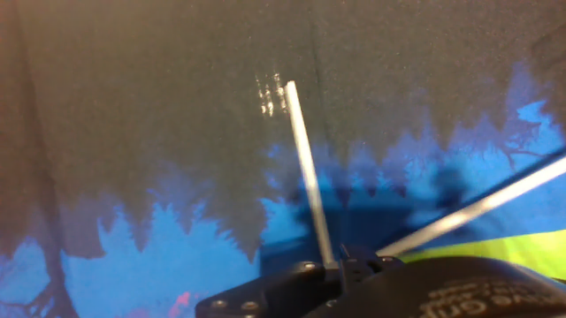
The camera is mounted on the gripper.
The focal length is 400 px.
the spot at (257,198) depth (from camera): 325mm
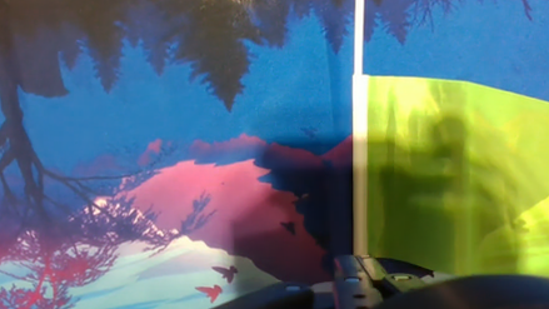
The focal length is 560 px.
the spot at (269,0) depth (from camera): 402mm
